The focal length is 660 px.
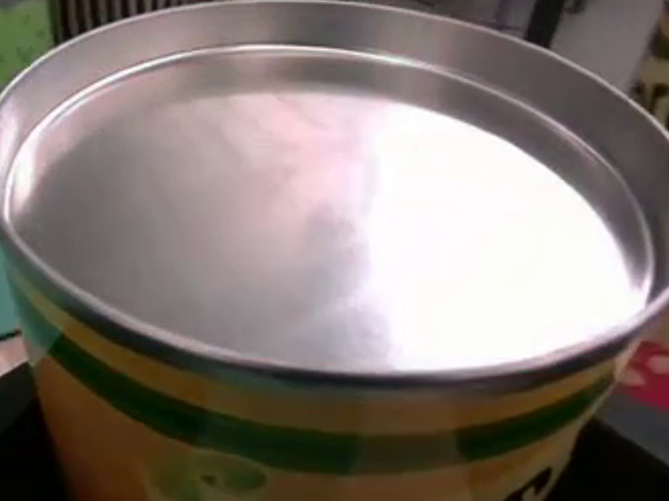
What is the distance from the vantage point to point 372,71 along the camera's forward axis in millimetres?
113

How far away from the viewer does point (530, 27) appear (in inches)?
9.61

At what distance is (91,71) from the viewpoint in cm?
9.5

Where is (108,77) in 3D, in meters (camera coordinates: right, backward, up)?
(-0.034, -0.097, 0.026)

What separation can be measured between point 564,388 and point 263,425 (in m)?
0.025

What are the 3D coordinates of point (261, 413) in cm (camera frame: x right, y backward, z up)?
(-0.6, -5.4, -1.3)

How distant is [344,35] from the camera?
11.5cm

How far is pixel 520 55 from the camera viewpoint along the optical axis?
109 mm

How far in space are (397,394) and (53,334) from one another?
0.103 ft

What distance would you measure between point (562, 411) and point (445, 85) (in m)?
0.065

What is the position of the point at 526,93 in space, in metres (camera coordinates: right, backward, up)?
(0.029, -0.109, 0.024)

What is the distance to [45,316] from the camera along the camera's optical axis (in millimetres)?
58

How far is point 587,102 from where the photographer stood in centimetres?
10.3

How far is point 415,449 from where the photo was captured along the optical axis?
0.189 feet

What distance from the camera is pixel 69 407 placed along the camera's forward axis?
64 mm
